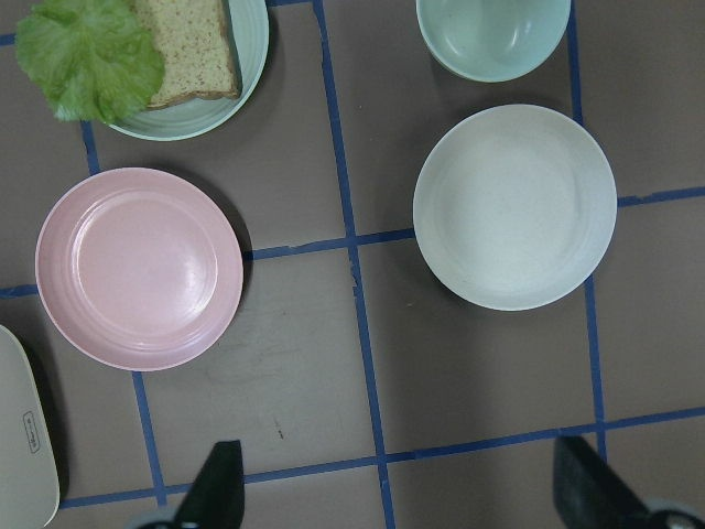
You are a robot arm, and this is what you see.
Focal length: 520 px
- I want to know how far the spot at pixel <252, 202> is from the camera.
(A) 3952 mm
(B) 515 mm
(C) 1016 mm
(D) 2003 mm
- (B) 515 mm
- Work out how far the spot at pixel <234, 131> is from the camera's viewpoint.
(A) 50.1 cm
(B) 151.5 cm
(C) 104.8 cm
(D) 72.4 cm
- (A) 50.1 cm
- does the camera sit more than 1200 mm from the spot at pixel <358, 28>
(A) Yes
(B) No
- (B) No
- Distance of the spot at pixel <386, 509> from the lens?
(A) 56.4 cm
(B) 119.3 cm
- (A) 56.4 cm
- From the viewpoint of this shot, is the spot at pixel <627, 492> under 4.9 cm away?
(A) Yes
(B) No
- (B) No
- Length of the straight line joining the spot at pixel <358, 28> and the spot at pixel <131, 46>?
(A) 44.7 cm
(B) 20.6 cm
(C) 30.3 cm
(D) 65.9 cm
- (B) 20.6 cm
